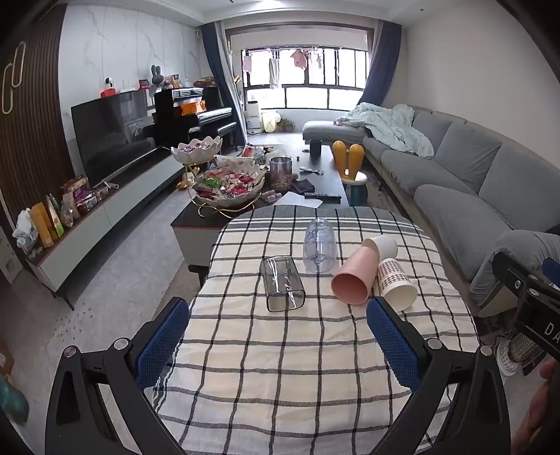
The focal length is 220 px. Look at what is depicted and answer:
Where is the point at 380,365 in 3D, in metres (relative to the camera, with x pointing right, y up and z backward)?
(0.166, -0.207, -0.274)

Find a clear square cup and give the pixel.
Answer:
(282, 284)

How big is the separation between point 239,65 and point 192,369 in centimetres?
472.7

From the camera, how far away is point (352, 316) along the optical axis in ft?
1.18

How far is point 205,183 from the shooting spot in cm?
80.2

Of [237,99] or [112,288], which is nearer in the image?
[112,288]

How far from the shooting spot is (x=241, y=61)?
10.279ft

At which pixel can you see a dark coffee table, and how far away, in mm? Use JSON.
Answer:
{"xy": [326, 175], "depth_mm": 1132}

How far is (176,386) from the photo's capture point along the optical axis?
9.93 inches

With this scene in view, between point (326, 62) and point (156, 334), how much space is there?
16.688ft

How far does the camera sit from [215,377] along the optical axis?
0.903 ft

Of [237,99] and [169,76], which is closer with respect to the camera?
[169,76]

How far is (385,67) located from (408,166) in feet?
7.93

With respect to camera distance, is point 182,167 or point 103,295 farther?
point 182,167

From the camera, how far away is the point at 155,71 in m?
1.61

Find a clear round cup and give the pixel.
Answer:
(319, 250)

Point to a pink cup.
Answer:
[355,277]

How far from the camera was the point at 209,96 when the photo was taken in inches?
110.97

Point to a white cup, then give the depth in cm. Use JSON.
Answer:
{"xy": [383, 245], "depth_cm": 41.7}

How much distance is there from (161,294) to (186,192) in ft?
4.24

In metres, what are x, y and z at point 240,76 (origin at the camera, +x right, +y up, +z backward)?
(-0.758, 3.288, -3.444)

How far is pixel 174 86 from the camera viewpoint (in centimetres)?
186.7

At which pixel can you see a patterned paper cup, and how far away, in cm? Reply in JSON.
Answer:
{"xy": [397, 284], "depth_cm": 32.6}
